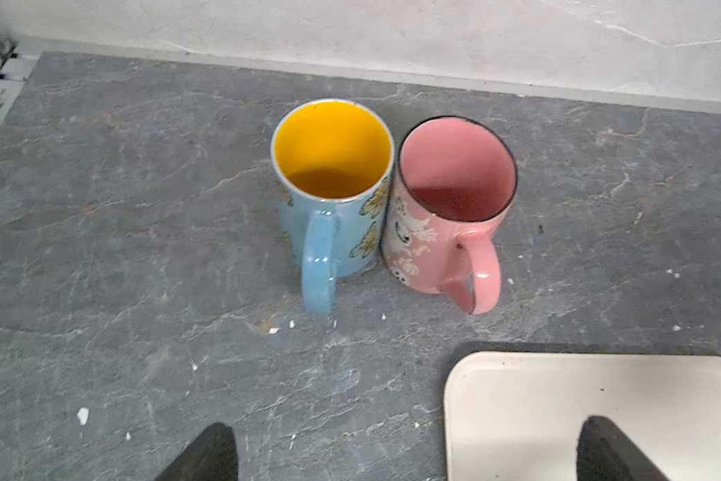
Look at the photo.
Please indicate whether the robot's gripper is to the left or right of the pink mug in the image. Return JSON. -> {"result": "left"}
In this gripper-camera shot, is the teal handle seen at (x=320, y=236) positioned more than 50 cm from the fingertips, measured point to point? Return JSON. -> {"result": false}
